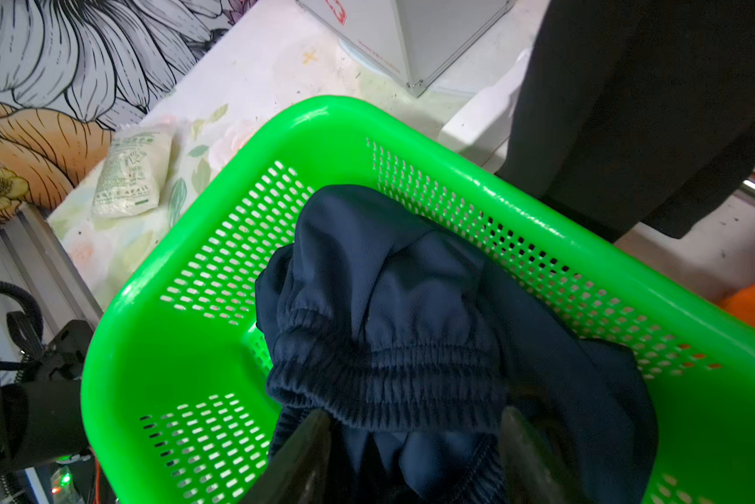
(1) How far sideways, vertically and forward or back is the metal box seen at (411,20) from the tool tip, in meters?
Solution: Left by 0.005 meters; up by 0.141 meters; forward by 0.253 meters.
